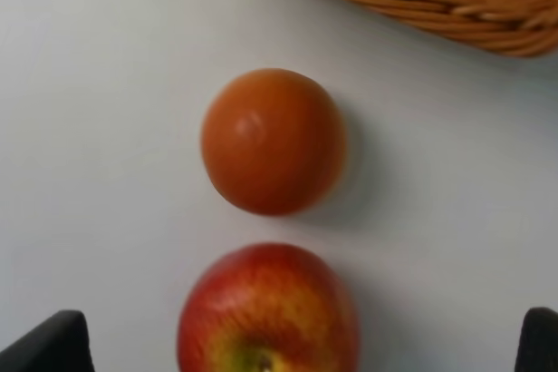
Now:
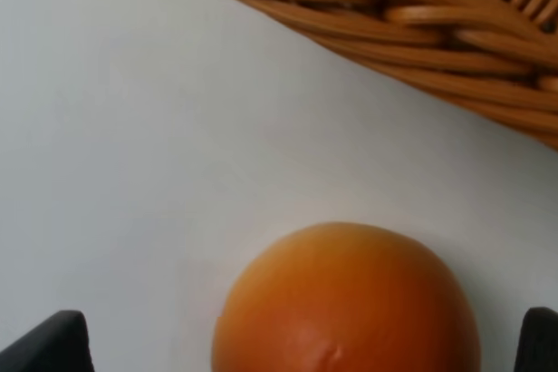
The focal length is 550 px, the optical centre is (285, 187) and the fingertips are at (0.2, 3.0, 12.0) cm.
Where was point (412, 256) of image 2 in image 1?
[303, 82]
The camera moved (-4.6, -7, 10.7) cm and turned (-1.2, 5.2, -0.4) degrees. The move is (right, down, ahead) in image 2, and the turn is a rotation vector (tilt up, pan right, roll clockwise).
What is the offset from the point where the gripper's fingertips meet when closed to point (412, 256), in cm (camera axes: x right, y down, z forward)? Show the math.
Same point in image 1: (303, 82)
Lens distortion: small
Corrected for the turn = (303, 82) rotated by (1.2, -5.2, 0.4) degrees = (254, 70)
Parallax in y = 70 - 256 = -186 px
Pixels from centre = 70 - 187 = -117 px
Depth = (focal length * move down - pixels from centre * move ahead) / parallax = (550 * (-7) - (-117) * 10.7) / (-186) = (-3850 - (-1251.9)) / (-186) = -2598.1 / (-186) = 14.0 cm
Right of the camera = (x - centre x) * depth / focal length = (412 - 285) * 14.0 / 550 = 3.2 cm
Down from the camera = (y - centre y) * depth / focal length = (256 - 187) * 14.0 / 550 = 1.8 cm
Offset = (right, down, depth) - fingertips = (3.2, 1.8, 14.0) - (0.2, 3.0, 12.0) = (3.0, -1.2, 2.0) cm
Between the fingers? no
